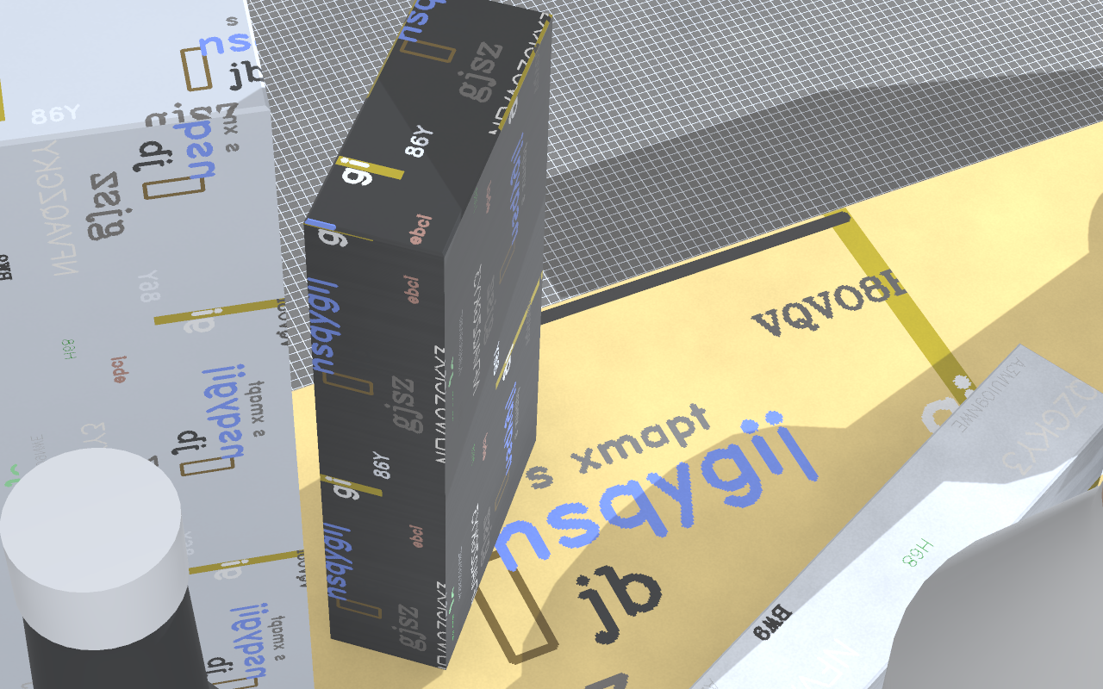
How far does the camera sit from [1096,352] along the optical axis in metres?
0.86

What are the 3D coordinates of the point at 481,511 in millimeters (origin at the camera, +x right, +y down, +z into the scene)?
(-21, 49, 762)

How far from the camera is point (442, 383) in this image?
667mm

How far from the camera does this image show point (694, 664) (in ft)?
2.54

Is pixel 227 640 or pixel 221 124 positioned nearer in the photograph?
pixel 221 124

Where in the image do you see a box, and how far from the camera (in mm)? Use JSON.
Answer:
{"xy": [429, 320], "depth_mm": 649}

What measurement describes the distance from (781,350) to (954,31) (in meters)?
1.43

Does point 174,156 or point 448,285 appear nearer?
point 174,156

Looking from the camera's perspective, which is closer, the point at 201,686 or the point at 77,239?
the point at 201,686

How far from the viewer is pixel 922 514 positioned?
0.76 meters

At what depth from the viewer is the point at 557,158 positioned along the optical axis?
212.2 cm

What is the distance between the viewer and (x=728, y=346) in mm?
855

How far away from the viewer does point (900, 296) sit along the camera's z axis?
87.1 cm

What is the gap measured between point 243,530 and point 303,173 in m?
1.50

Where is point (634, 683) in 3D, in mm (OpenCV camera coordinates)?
(25, 101, 769)

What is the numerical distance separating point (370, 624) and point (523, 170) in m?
0.15

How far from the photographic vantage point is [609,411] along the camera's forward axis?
32.91 inches

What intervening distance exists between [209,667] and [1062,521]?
264 millimetres
